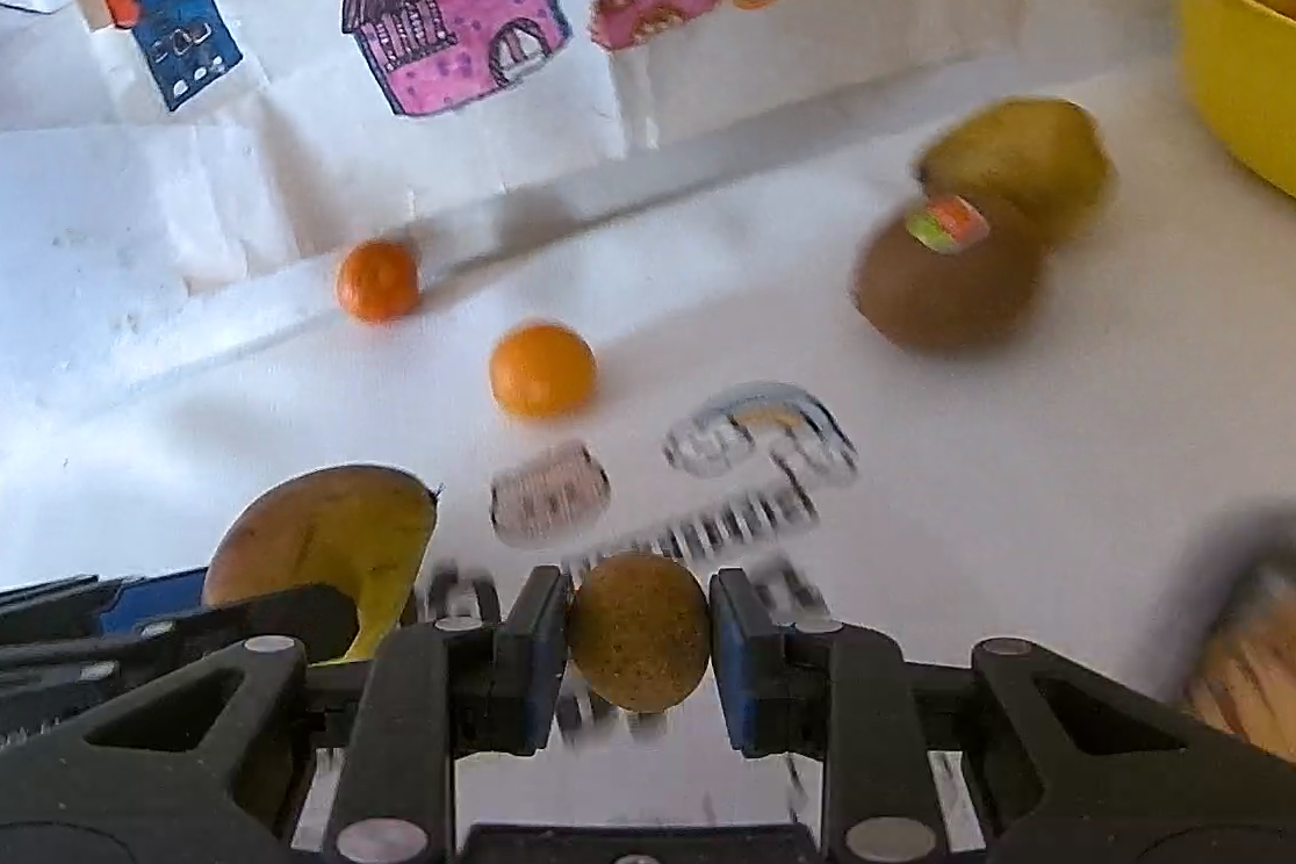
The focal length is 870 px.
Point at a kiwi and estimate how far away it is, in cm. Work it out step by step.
Location: (948, 276)
Opposite edges: (948, 195), (948, 351)
Size in the image = 351 - 195 = 156 px
Real size ≈ 4.8 cm
Depth = focal length * real size / size in the image = 870 * 4.8 / 156 = 26.8 cm
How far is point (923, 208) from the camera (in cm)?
25.5
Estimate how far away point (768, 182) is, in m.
0.36
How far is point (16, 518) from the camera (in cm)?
32.1
